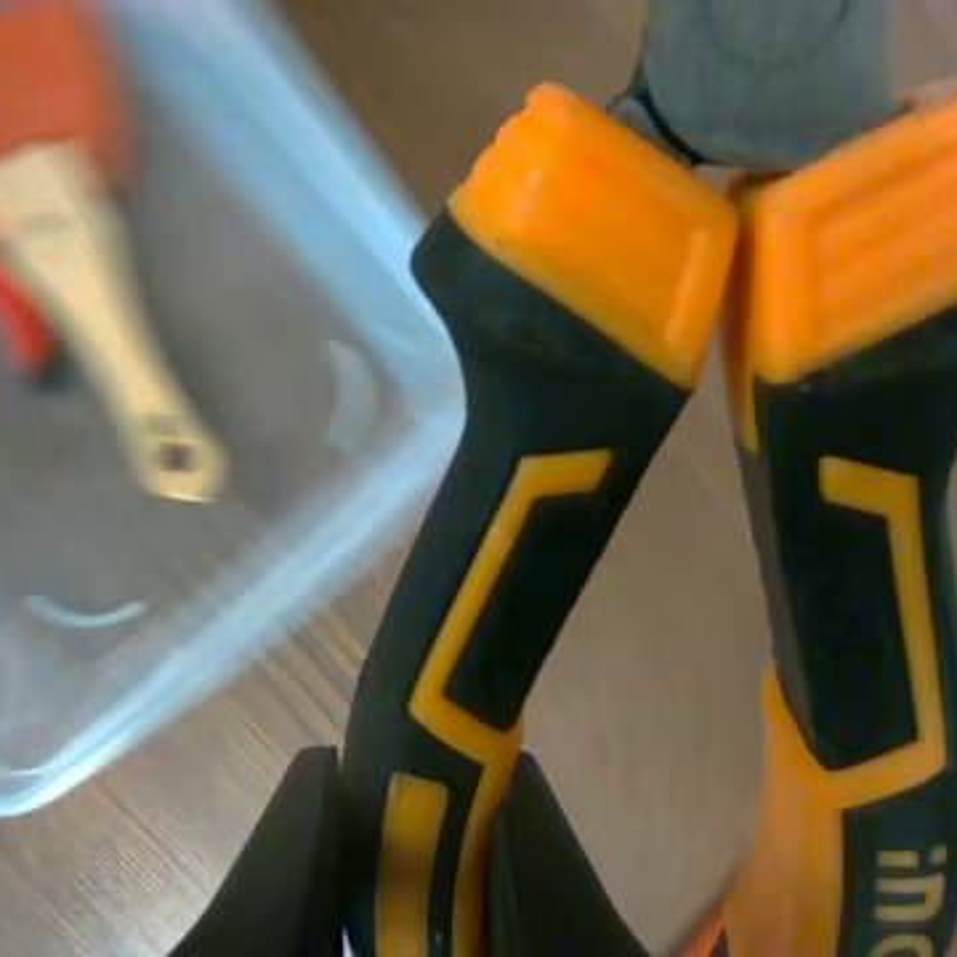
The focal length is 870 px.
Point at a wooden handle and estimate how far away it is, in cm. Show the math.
Pixel: (33, 198)
Edge pixels: (5, 157), (221, 479)
Span in pixels = √((221 − 5)² + (479 − 157)²) = 388 px
Physical span ≈ 13.2 cm
Distance = focal length × physical span / span in pixels = 870 × 13.2 / 388 = 29.6 cm
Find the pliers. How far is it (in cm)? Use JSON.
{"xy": [873, 251], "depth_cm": 6.0}
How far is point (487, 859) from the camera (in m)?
0.07
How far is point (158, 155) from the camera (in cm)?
32.0
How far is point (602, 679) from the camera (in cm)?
34.3
